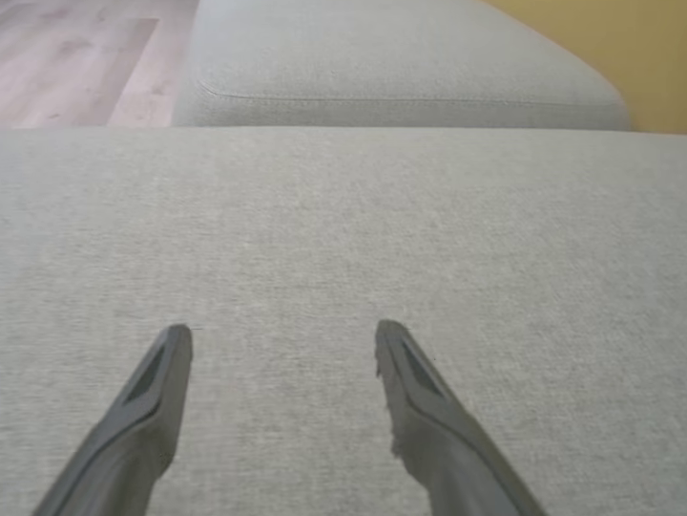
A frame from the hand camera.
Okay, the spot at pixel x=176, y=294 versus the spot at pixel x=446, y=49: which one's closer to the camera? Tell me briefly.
Looks like the spot at pixel x=176, y=294.
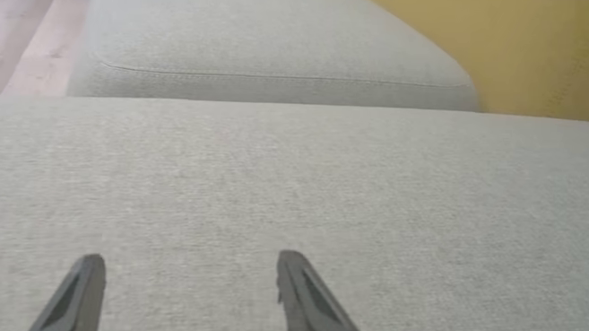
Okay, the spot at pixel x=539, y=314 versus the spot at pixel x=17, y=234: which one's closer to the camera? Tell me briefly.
Looks like the spot at pixel x=17, y=234.
